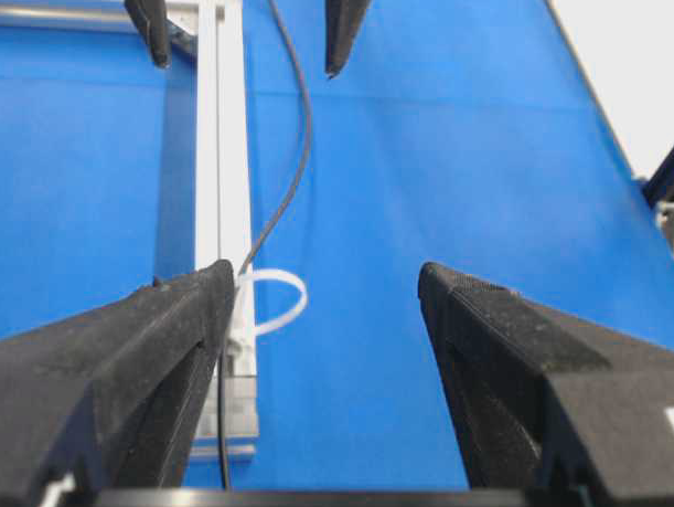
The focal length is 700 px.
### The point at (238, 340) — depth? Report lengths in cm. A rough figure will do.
33

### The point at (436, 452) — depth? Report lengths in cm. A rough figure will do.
35

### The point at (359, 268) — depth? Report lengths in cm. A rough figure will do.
41

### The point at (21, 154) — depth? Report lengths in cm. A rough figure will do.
42

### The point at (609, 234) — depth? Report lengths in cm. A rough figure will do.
47

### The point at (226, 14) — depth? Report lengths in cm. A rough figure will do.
51

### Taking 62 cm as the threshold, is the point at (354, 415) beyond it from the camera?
No

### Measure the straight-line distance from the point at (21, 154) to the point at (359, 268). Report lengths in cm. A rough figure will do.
21

